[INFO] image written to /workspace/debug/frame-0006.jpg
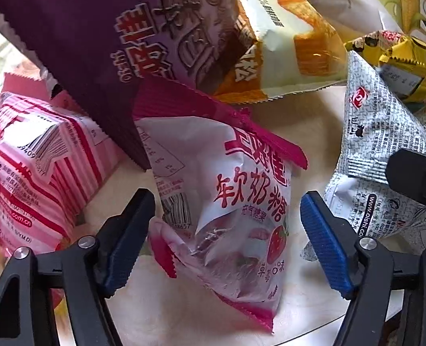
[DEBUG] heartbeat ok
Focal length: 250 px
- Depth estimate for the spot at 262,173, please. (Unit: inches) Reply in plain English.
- The camera depth at the spot at 262,173 is 3.9 inches.
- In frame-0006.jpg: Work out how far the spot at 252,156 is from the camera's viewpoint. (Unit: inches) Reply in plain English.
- The image puts the spot at 252,156 at a depth of 3.8 inches.
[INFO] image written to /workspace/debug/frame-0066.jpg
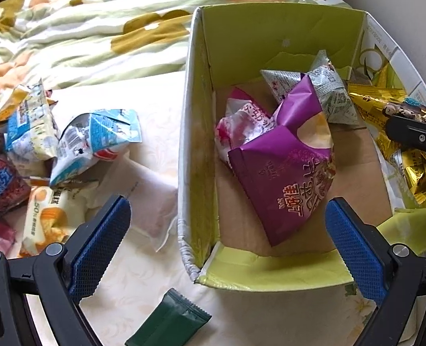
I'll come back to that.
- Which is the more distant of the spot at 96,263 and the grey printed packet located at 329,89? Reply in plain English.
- Of the spot at 96,263 and the grey printed packet located at 329,89, the one farther from the camera is the grey printed packet located at 329,89.
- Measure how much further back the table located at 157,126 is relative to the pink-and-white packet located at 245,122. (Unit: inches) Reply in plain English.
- The table located at 157,126 is farther from the camera than the pink-and-white packet located at 245,122 by 2.6 inches.
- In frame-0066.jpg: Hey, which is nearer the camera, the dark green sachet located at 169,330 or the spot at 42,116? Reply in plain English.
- Measured from the camera, the closer of the dark green sachet located at 169,330 and the spot at 42,116 is the dark green sachet located at 169,330.
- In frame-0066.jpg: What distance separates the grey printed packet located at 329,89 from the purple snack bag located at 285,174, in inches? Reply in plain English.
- The Euclidean distance from the grey printed packet located at 329,89 to the purple snack bag located at 285,174 measures 5.5 inches.
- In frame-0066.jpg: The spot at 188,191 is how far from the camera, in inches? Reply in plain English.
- Relative to the camera, the spot at 188,191 sits at a depth of 6.7 inches.
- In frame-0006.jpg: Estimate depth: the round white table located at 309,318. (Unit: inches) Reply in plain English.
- The round white table located at 309,318 is at a depth of 4.9 inches.
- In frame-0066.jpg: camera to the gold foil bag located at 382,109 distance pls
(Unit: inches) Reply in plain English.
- The gold foil bag located at 382,109 appears at a camera distance of 6.1 inches.
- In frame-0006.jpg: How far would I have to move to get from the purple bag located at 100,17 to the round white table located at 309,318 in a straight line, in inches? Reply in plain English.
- The distance from the purple bag located at 100,17 to the round white table located at 309,318 is 7.1 inches.
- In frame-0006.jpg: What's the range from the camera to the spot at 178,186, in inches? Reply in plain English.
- The camera is separated from the spot at 178,186 by 3.7 inches.
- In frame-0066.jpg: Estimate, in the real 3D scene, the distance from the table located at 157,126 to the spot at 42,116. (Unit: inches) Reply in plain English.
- Taking depth into account, the table located at 157,126 and the spot at 42,116 are 6.4 inches apart.
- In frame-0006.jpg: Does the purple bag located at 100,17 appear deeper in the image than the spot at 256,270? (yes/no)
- No
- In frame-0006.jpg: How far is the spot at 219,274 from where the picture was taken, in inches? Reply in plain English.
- The spot at 219,274 sits 3.7 inches from the camera.
